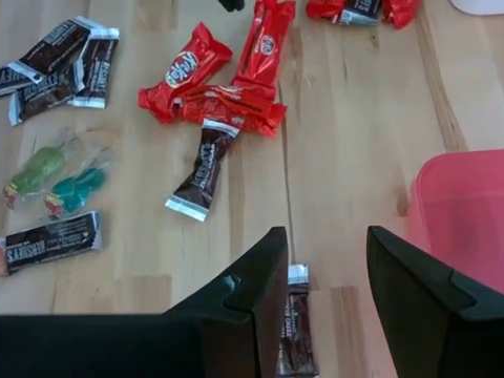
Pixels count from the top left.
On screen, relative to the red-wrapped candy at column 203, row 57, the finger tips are lower.
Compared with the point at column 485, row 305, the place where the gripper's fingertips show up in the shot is higher.
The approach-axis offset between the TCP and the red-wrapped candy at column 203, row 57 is 0.198 metres.
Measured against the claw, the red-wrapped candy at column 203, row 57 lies left.
